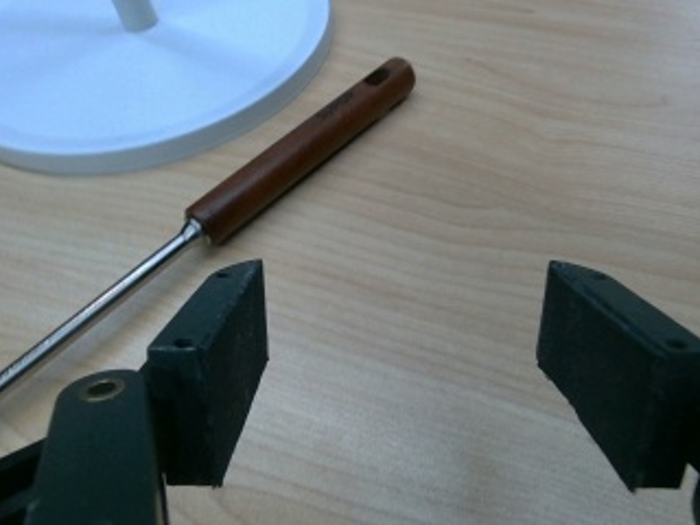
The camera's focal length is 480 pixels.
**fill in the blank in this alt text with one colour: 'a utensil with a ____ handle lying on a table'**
brown

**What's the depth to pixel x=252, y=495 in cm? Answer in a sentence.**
The camera is separated from pixel x=252, y=495 by 13.6 centimetres.

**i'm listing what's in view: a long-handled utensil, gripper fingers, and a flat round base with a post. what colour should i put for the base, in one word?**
white

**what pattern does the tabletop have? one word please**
woodgrain

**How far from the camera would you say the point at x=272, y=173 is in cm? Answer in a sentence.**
The point at x=272, y=173 appears at a camera distance of 18.7 centimetres.

